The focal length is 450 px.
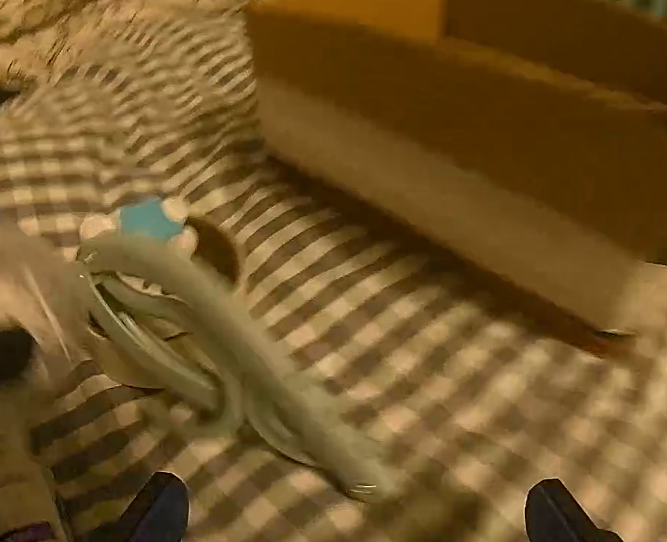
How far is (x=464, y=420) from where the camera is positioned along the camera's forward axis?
152 mm

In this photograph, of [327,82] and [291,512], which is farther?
[327,82]

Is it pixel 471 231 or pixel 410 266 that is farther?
pixel 410 266

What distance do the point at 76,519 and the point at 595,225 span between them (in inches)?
8.39

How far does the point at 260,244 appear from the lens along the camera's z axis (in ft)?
0.756

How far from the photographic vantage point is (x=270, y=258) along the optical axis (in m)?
0.223

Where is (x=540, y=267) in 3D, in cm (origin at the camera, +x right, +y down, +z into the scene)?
(7.9, -0.3, 16.3)

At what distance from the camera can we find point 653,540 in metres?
0.098

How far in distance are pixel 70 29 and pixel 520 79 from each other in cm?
58.7

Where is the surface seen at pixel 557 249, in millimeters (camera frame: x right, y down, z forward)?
(81, -10, 152)

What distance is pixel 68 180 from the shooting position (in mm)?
216

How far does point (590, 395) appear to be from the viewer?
15.0cm

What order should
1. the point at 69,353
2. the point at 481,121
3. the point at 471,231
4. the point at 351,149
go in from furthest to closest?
the point at 351,149 > the point at 471,231 > the point at 481,121 > the point at 69,353

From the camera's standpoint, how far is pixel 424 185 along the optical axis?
0.183 meters

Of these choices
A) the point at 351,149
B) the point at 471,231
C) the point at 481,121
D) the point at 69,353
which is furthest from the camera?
the point at 351,149

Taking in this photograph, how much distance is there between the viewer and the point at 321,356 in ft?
0.594

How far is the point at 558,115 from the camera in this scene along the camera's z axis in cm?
12.2

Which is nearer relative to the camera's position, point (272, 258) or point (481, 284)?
point (481, 284)

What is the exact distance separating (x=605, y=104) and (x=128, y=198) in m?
0.237

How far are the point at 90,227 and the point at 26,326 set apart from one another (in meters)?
0.075

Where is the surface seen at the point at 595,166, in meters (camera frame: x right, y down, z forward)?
(0.080, -0.036, 0.122)

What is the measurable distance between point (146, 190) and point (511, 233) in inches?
7.96

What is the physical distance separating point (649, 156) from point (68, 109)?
0.315 m
